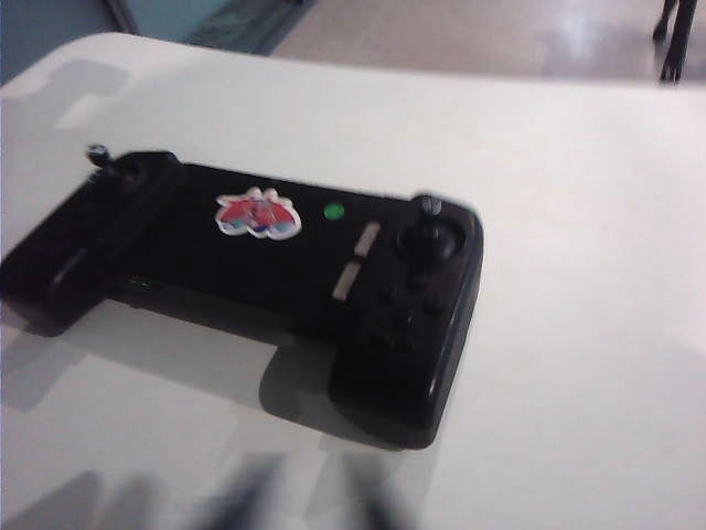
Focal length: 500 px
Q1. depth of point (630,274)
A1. about 227 mm

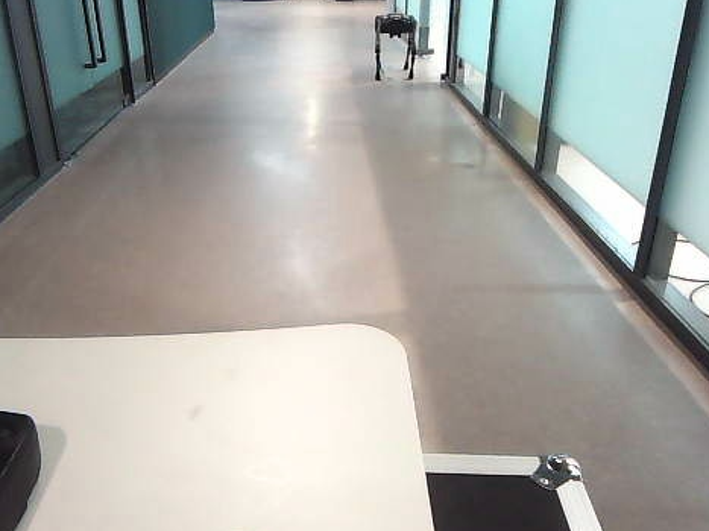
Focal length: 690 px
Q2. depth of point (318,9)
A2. about 6858 mm

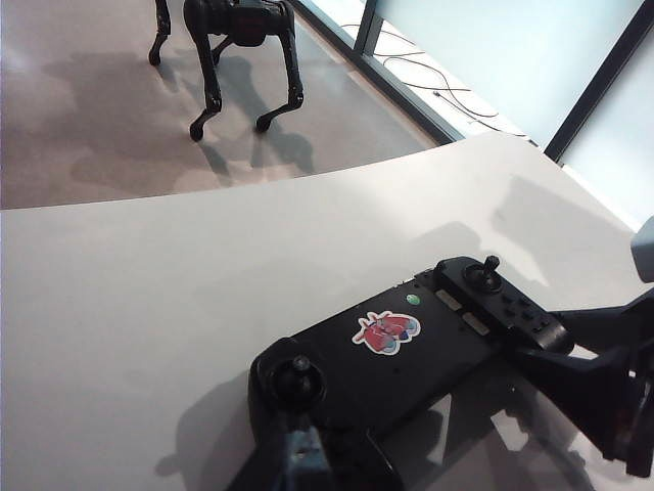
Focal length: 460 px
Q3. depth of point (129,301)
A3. about 307 mm

